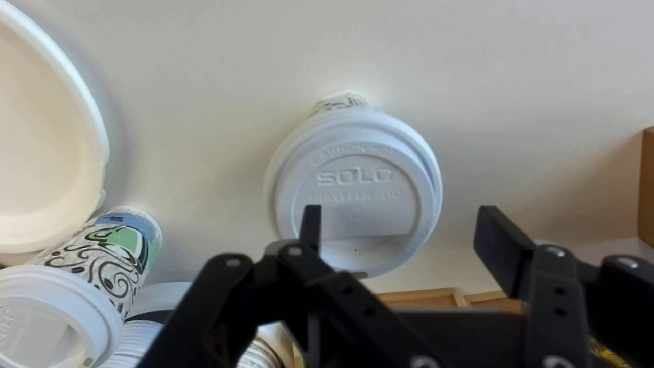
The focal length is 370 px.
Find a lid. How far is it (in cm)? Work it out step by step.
Position in the image: (353, 165)
Edge pixels: (282, 143), (430, 233)
Span in the image = sqrt((430 - 282)^2 + (233 - 143)^2) = 173 px
True span: about 8.5 cm
Distance = focal length * true span / span in the image = 370 * 8.5 / 173 = 18.2 cm
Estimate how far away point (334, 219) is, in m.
0.182
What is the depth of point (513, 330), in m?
0.089
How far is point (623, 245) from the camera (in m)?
0.360
